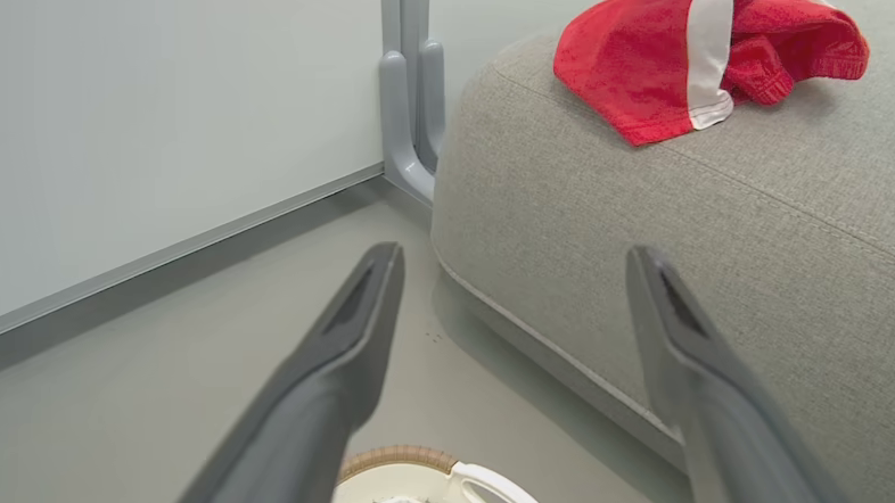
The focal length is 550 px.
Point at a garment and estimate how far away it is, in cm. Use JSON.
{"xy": [703, 41], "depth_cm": 37.5}
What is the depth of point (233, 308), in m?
0.69
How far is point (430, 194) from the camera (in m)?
0.79
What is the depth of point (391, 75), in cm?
75.1
